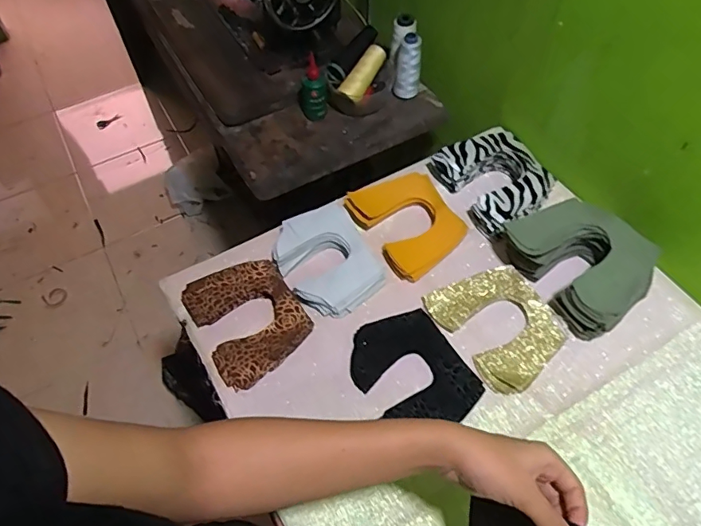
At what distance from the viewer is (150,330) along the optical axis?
1.531 meters

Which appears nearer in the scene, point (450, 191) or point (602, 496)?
point (602, 496)

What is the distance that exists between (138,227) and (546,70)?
4.694 feet

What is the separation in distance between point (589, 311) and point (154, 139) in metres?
1.883

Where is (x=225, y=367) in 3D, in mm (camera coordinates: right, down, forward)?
(-159, 132, 624)

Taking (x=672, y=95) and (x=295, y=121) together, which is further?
(x=295, y=121)

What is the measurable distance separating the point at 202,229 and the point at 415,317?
1270mm

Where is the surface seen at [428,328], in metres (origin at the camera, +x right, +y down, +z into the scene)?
(0.097, 0.083, 0.635)

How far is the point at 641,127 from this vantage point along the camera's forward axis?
650 mm

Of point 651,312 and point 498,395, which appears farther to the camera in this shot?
point 651,312

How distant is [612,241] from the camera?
66.5cm

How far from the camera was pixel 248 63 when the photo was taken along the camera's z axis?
0.970 meters

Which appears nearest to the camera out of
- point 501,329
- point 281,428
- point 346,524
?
point 281,428

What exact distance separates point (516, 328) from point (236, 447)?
42.9 centimetres

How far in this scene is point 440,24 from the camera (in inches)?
36.47

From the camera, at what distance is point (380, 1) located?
101.4cm

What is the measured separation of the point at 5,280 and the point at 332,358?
152.2cm

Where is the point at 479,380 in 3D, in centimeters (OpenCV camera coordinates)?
(15.2, 13.9, 60.0)

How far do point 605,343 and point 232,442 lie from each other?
513 mm

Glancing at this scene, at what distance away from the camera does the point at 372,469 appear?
1.284 feet

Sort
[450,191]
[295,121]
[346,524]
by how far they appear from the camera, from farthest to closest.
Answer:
1. [295,121]
2. [450,191]
3. [346,524]

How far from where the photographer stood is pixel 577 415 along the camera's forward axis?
60.7 cm

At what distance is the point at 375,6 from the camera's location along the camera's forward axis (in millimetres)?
1031
